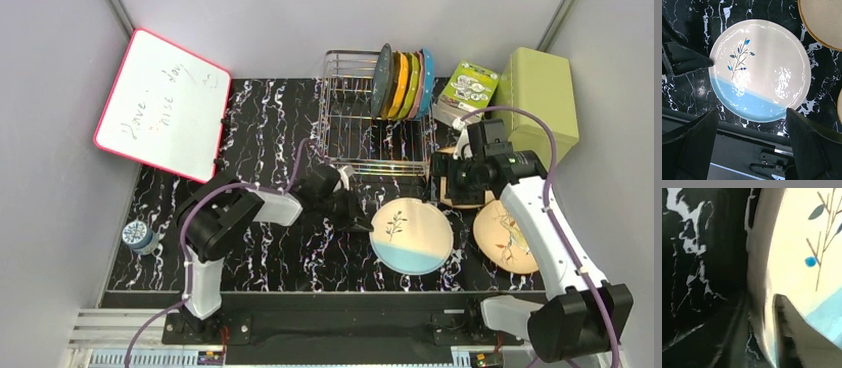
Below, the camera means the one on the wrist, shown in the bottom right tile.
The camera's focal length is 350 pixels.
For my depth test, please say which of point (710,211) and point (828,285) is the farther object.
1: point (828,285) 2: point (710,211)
1
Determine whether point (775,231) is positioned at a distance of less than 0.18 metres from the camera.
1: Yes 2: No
1
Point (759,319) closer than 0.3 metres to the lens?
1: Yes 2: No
1
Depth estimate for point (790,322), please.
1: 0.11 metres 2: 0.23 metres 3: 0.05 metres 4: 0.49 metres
1
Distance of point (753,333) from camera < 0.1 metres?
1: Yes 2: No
2
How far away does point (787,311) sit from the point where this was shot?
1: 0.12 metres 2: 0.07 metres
1
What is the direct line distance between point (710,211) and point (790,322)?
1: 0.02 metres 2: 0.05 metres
2
